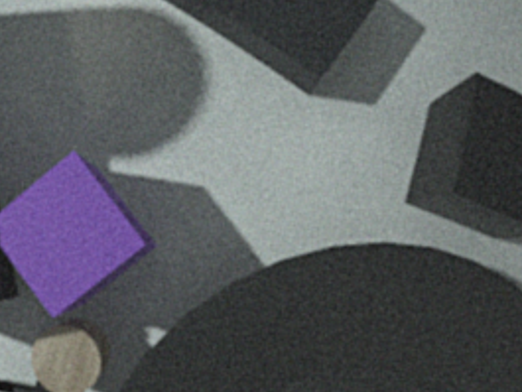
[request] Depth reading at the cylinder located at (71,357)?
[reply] Somewhere near 18.1cm.
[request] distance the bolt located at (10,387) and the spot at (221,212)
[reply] About 11.4cm, straight-line.
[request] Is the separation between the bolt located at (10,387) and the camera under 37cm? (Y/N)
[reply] Y
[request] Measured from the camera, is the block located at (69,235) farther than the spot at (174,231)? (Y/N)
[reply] N
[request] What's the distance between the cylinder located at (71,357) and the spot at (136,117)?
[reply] About 10.1cm apart.
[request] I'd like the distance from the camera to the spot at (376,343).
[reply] 20.7cm.
